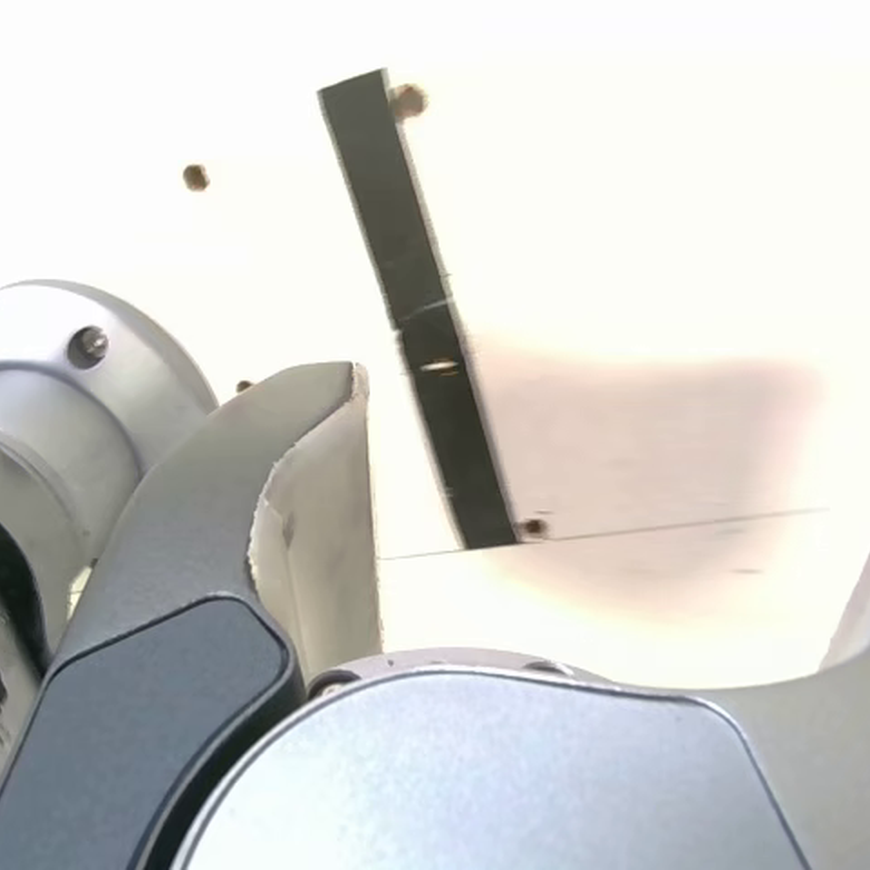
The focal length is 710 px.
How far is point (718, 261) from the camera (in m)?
0.181
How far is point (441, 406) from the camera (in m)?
0.218
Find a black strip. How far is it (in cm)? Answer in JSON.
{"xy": [359, 118], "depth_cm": 18.2}
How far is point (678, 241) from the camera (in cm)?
18.0
